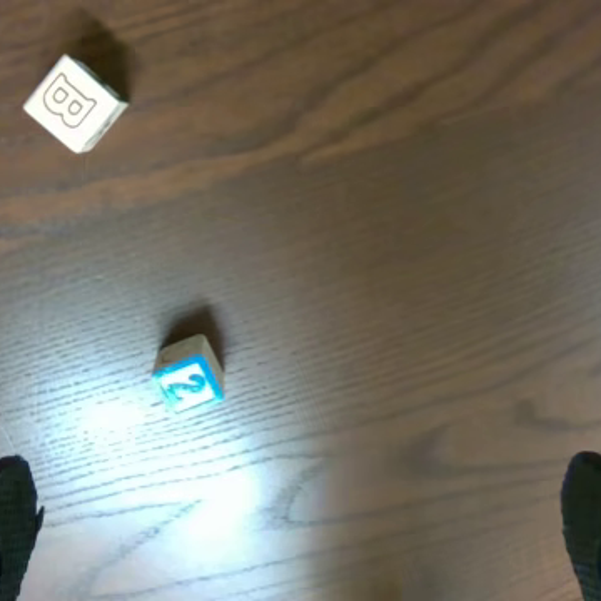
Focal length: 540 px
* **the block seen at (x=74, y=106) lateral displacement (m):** left 0.096
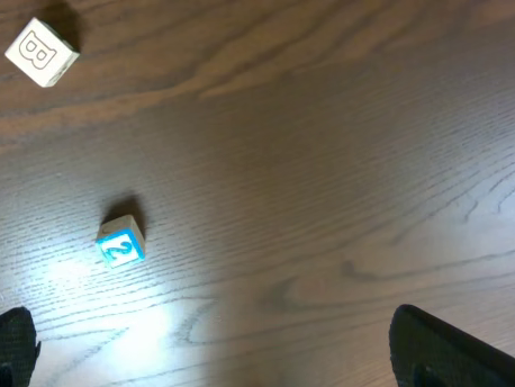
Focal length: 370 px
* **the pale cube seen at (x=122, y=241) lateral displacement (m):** left 0.065
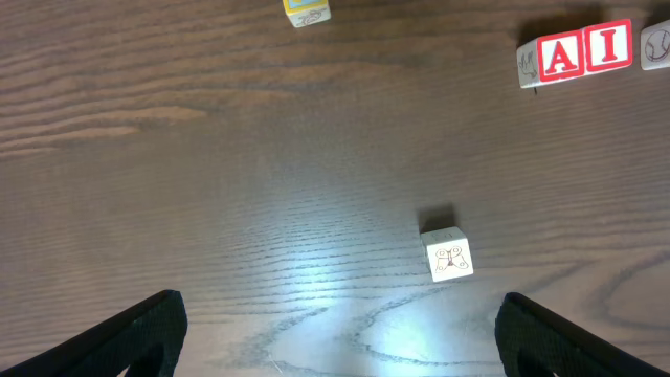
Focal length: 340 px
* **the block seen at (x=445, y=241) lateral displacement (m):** right 0.079
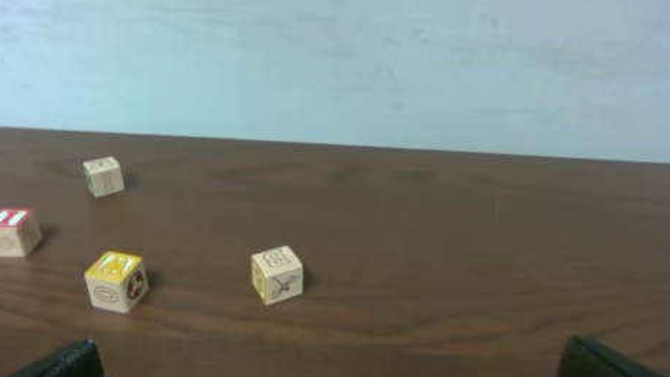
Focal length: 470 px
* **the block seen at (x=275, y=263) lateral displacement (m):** left 0.038
